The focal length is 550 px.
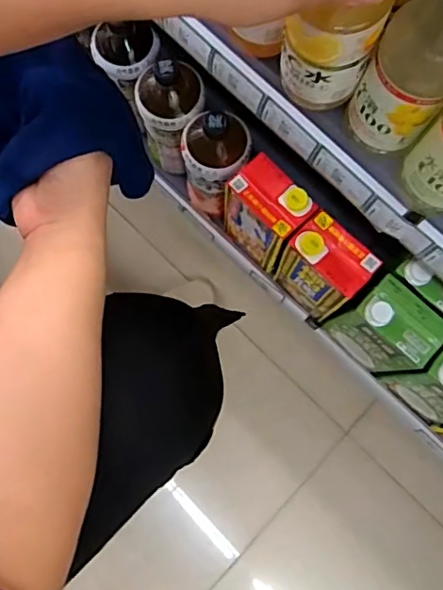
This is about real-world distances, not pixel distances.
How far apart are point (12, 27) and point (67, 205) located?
124 millimetres

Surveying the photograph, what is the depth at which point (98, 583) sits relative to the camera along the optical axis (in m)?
0.809

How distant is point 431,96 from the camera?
1.166ft

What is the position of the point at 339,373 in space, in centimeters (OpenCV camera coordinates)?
(18.4, 12.1, 86.3)

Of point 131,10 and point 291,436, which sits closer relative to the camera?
point 131,10

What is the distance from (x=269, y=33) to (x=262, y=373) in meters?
0.574

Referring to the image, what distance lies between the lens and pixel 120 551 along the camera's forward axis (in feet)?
2.680

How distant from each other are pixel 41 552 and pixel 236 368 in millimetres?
620

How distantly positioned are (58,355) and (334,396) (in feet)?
2.079

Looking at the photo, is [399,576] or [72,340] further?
[399,576]

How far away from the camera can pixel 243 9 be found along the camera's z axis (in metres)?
0.254

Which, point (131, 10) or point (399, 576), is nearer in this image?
point (131, 10)

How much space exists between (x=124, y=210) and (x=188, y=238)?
116 mm

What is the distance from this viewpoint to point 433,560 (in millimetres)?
885

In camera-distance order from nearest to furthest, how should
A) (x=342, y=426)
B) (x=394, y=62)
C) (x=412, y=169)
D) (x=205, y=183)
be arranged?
(x=394, y=62) < (x=412, y=169) < (x=205, y=183) < (x=342, y=426)

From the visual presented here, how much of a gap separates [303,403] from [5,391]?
0.649 m

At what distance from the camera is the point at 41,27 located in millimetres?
248

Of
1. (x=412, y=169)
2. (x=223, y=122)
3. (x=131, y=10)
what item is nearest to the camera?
(x=131, y=10)

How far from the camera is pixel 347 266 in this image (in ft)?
1.964

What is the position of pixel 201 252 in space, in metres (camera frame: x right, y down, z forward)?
(-0.033, -0.072, 0.916)

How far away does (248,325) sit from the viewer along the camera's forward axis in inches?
34.69

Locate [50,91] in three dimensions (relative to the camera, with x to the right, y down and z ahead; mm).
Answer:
(-105, -125, 335)

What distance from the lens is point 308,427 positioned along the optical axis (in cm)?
88.4
